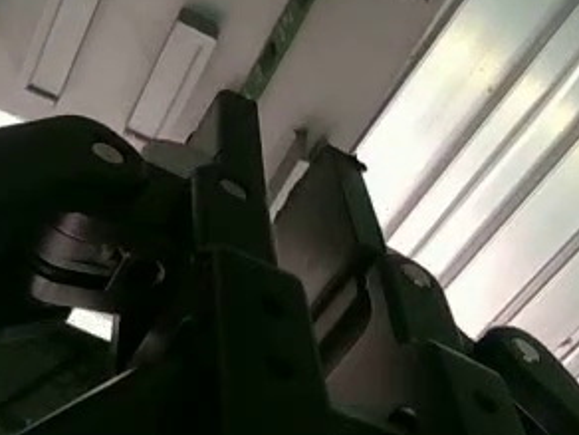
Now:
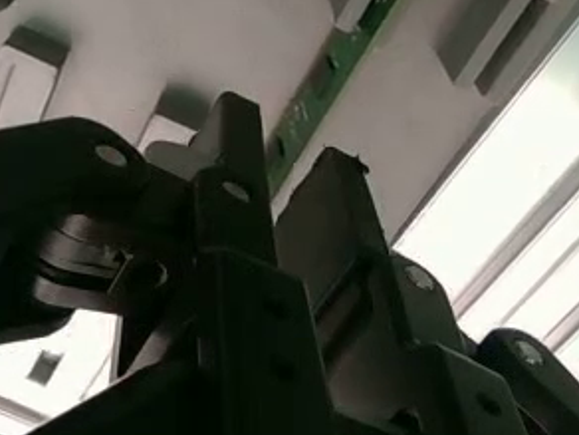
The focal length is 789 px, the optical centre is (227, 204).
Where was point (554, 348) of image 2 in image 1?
[496, 228]
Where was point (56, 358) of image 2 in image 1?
hidden
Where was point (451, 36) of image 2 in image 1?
out of view
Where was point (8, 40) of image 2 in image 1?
out of view
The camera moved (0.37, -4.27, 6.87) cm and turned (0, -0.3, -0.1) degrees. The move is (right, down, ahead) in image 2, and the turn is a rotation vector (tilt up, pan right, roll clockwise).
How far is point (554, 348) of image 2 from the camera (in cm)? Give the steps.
In image 1: (496, 228)
Lens distortion: small
Without the rotation = (496, 228) rotated by (0, 0.3, 0.1) degrees = (501, 229)
Shift in y = 229 - 348 = -119 px
Pixels from centre = 229 - 204 = 25 px
Depth = (focal length * move down - pixels from centre * move ahead) / shift = (789 * (-4.27) - 25 * 6.87) / (-119) = (-3369.03 - 171.75) / (-119) = -3540.78 / (-119) = 29.8 cm
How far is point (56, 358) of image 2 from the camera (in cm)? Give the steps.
In image 1: hidden, so can't triangulate
Depth by eye: about 31.0 cm
